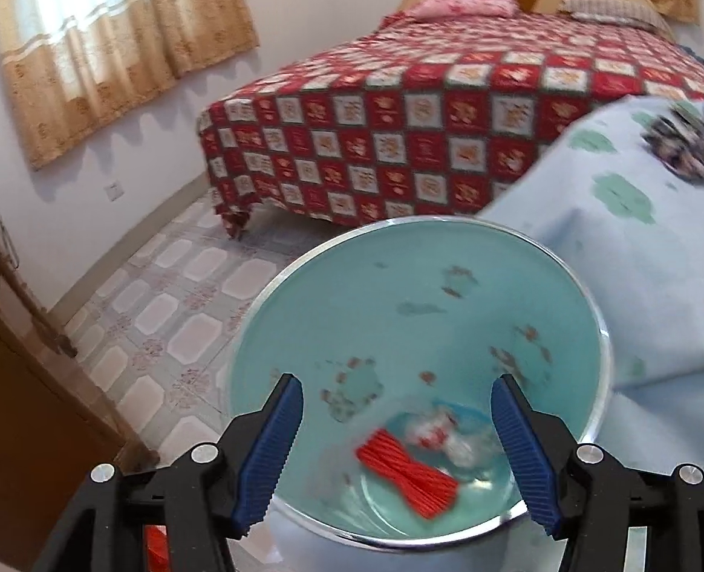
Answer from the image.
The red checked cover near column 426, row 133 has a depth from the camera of 76.0cm.
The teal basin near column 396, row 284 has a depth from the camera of 31.0cm.
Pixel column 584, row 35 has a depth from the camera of 94.7cm.
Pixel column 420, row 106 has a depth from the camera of 72.0cm.
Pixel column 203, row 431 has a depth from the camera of 90.2cm.
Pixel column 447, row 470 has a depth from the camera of 32.0cm.
